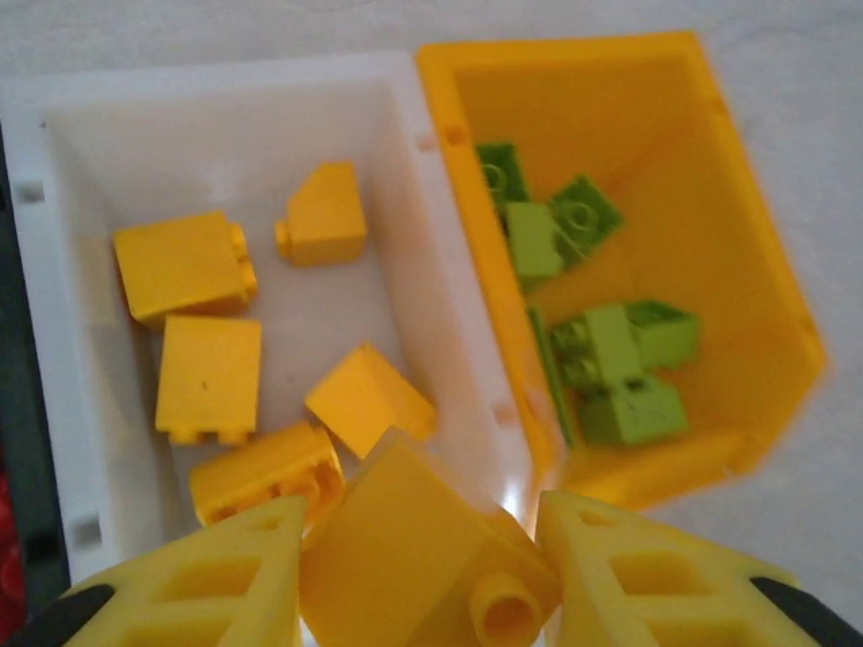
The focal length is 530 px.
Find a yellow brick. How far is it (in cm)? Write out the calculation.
Pixel: (321, 232)
Edges: (314, 171), (324, 263)
Apparent size = √((324 - 314)² + (263 - 171)²) = 93 px
Actual size ≈ 3.8 cm
Depth = focal length · actual size / apparent size = 530 · 3.8 / 93 = 21.7 cm
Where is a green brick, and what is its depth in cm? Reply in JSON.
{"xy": [666, 333], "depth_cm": 22.3}
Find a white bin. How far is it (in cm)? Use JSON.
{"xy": [112, 148], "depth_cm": 16.8}
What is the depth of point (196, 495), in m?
0.172
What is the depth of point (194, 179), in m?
0.200
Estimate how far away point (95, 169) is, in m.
0.173
